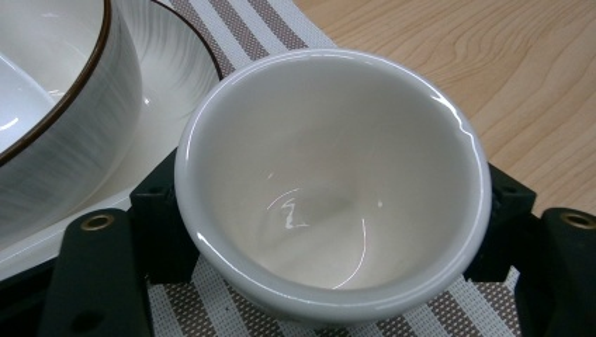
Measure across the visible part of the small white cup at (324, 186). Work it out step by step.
True size ≈ 7.7 cm
Edge pixels: (176, 186), (489, 186)
Apparent size = 489 - 176 = 313 px
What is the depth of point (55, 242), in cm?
9.9
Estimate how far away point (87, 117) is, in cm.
8.5
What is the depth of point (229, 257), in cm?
6.4
